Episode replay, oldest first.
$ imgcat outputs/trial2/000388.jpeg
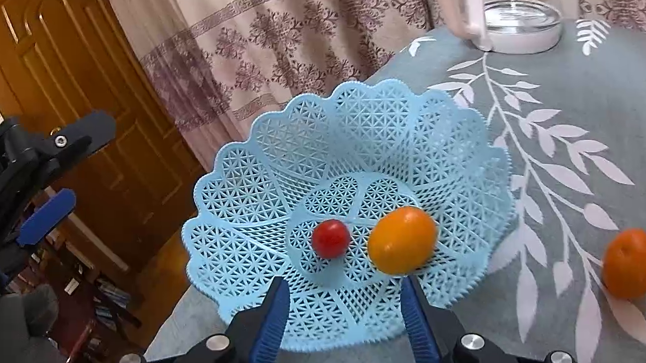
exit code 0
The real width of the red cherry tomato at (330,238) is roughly 2.6 cm.
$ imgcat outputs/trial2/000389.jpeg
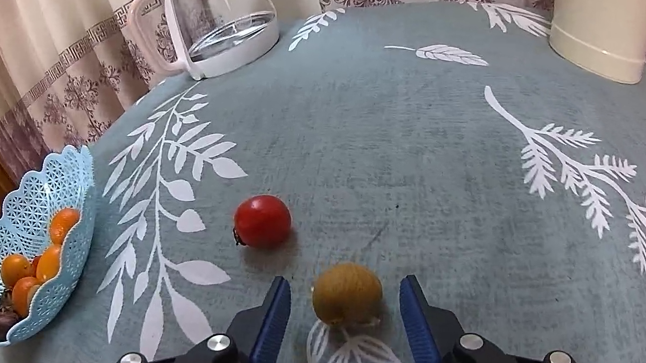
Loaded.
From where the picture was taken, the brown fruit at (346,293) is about 11.5 cm away.
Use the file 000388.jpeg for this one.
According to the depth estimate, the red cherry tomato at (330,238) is 19.5 cm from the camera.
